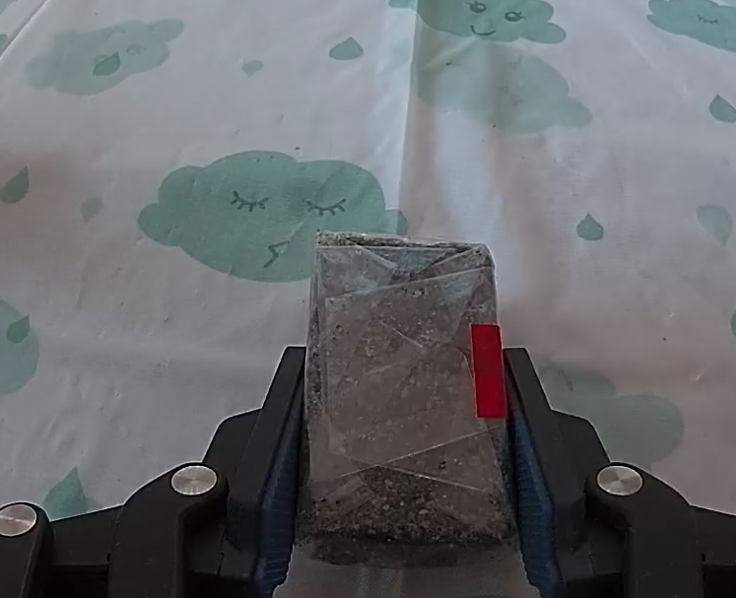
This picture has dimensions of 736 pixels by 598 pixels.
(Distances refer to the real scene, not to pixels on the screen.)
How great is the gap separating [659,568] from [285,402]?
6.4 centimetres

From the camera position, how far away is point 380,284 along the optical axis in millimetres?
114

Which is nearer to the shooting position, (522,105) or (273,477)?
(273,477)

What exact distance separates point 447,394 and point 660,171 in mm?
108

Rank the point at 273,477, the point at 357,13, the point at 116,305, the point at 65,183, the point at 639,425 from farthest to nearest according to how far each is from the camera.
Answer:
the point at 357,13, the point at 65,183, the point at 116,305, the point at 639,425, the point at 273,477

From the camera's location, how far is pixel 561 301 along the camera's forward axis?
0.462ft

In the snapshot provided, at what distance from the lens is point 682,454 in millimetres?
119

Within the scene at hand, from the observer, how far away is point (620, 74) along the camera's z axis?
0.608ft

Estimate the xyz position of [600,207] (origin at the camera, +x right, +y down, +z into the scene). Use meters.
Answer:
(0.063, -0.024, 0.155)

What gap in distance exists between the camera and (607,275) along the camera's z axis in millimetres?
144

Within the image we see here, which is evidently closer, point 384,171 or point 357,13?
point 384,171

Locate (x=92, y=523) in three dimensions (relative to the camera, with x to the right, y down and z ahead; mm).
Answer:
(-40, 34, 77)

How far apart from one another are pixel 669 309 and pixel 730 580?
8.5 centimetres

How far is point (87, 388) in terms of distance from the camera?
134 mm

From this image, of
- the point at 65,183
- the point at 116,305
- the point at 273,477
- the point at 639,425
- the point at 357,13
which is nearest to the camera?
the point at 273,477

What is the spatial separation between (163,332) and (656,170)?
143 mm

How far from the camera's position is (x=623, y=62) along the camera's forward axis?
0.189 metres

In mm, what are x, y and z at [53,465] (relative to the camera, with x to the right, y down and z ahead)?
(-72, 41, 124)

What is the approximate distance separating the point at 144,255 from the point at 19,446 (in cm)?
6.1

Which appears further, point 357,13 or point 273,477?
point 357,13

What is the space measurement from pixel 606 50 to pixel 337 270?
0.145 meters

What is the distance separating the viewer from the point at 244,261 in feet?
0.498

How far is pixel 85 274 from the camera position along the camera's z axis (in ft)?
0.496
